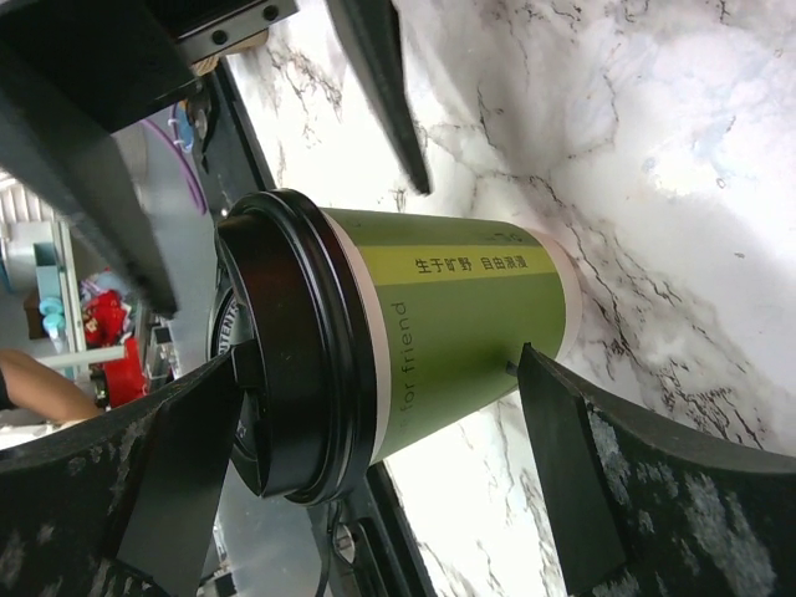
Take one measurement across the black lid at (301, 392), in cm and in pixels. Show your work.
True size ~ 8.2 cm
Opposite edges: (286, 190), (310, 504)
Size in pixels = sqrt((310 - 286)**2 + (504 - 190)**2) = 315 px
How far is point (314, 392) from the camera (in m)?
0.109
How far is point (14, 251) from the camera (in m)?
2.071
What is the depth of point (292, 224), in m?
0.119
